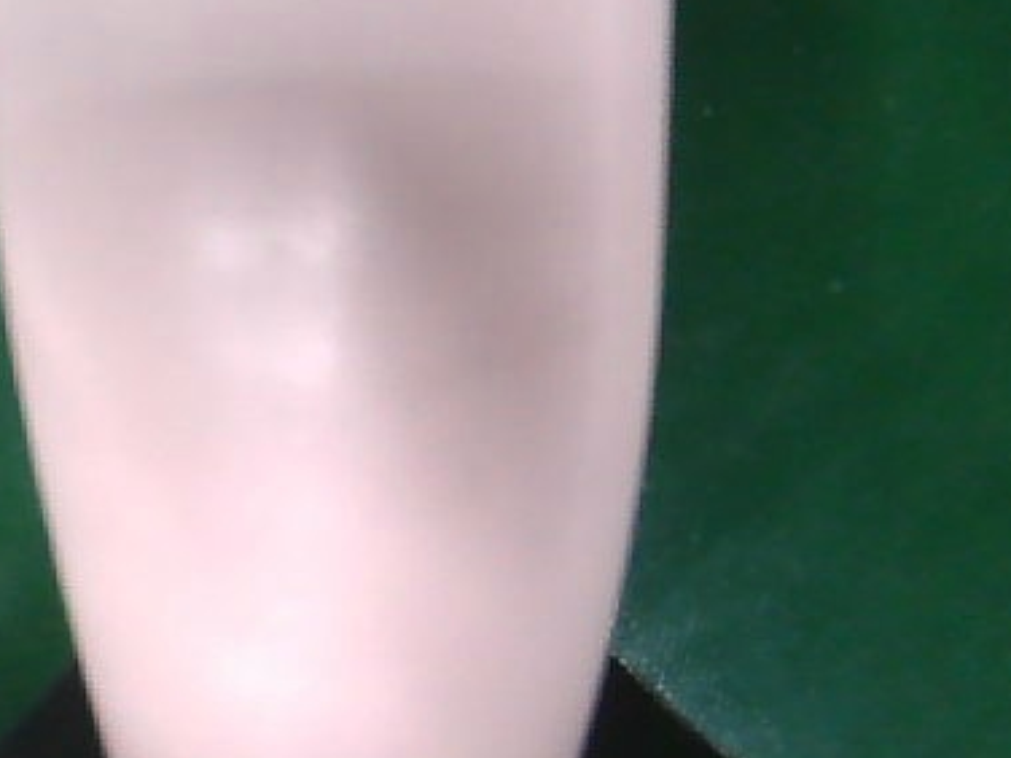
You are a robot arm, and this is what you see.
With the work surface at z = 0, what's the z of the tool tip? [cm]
2.5 cm
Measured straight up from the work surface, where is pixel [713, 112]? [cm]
0.0 cm
